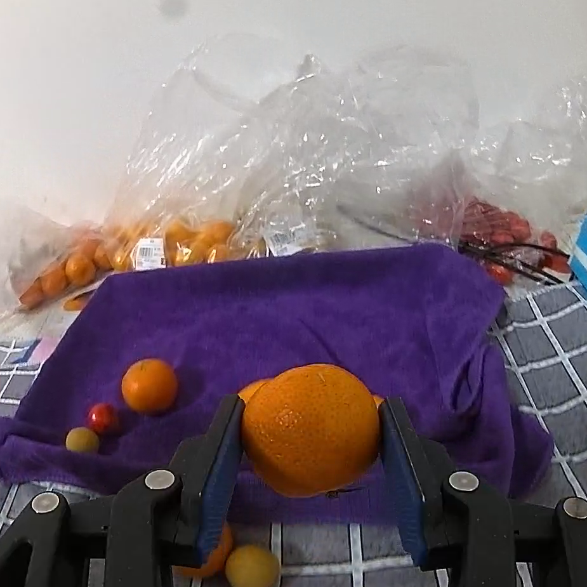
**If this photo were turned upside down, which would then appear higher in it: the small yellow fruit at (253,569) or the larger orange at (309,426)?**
the small yellow fruit

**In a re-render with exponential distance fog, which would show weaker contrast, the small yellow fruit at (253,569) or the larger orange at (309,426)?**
the small yellow fruit

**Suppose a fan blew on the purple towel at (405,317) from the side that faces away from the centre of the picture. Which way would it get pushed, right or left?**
left

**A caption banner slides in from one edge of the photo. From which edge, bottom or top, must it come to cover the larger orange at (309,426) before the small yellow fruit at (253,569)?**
top

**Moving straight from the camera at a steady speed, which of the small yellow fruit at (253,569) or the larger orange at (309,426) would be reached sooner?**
the larger orange

